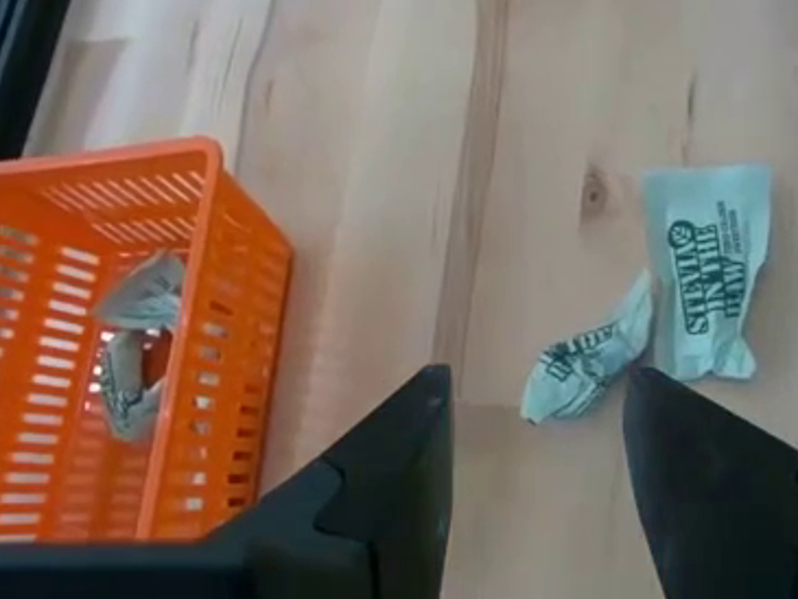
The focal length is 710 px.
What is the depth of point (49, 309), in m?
0.26
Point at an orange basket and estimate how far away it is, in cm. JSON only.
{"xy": [12, 471], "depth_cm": 24.7}
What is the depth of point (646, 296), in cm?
20.2
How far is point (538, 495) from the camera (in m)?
0.20
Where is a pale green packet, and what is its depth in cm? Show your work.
Pixel: (705, 202)
Edges: (706, 168), (714, 371)
Apparent span = √((714 - 706)² + (371 - 168)²) = 203 px
Actual span ≈ 5.8 cm
Distance from the camera = focal length × actual span / apparent span = 710 × 5.8 / 203 = 20.3 cm
